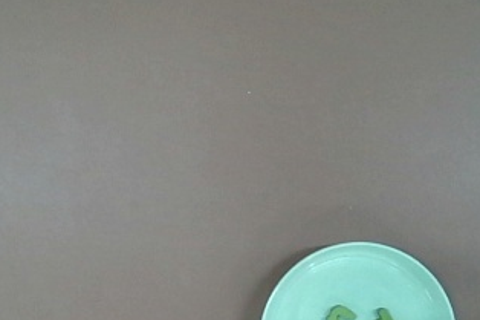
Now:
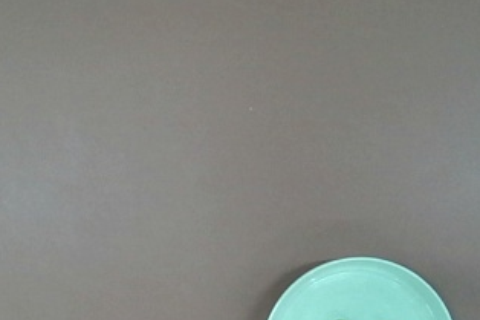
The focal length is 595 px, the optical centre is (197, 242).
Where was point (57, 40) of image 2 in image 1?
[52, 23]
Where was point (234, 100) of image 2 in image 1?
[232, 83]
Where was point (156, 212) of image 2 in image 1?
[153, 197]
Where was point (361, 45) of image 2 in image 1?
[360, 27]
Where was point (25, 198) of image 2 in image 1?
[21, 183]
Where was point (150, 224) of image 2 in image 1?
[147, 209]
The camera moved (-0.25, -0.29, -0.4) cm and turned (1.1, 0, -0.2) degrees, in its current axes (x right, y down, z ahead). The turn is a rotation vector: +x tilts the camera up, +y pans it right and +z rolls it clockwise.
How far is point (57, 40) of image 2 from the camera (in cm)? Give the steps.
Same point in image 1: (52, 23)
Lens distortion: small
With the camera's turn undone = (52, 23) rotated by (-1.1, 0, 0.2) degrees = (54, 35)
Disparity in y = 35 - 40 = -5 px, too small to triangulate
Depth ≈ 62.5 cm
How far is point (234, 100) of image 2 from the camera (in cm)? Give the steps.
Same point in image 1: (232, 83)
Lens distortion: small
With the camera's turn undone = (232, 83) rotated by (-1.1, 0, 0.2) degrees = (232, 95)
Disparity in y = 95 - 100 = -5 px, too small to triangulate
Depth ≈ 62.3 cm
